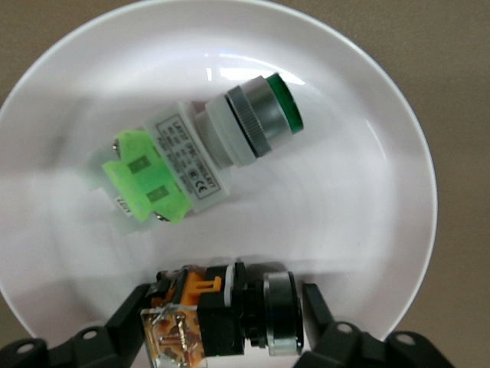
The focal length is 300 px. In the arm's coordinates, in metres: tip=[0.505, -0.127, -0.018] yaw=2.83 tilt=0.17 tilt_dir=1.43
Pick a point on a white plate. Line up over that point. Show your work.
White plate: pixel (335, 207)
Where the gripper would land: (227, 293)
Error right in the image ≈ 0.052 m
Error up in the image ≈ 0.055 m
Image right, in the arm's axes = (cos(yaw), sin(yaw)) = (cos(2.83), sin(2.83)) = (-0.952, 0.307)
Image up, in the arm's axes = (-sin(yaw), cos(yaw)) = (-0.307, -0.952)
Move = error right × image right + error up × image up = 0.052 × (-0.952, 0.307) + 0.055 × (-0.307, -0.952) = (-0.066, -0.036) m
Target = tip + move = (0.505, -0.127) + (-0.066, -0.036) = (0.439, -0.163) m
Distance to move = √((-0.066)² + (-0.036)²) = 0.075 m
Lined up before the move (within 0.02 m)? 0.075 ≥ 0.02, so no
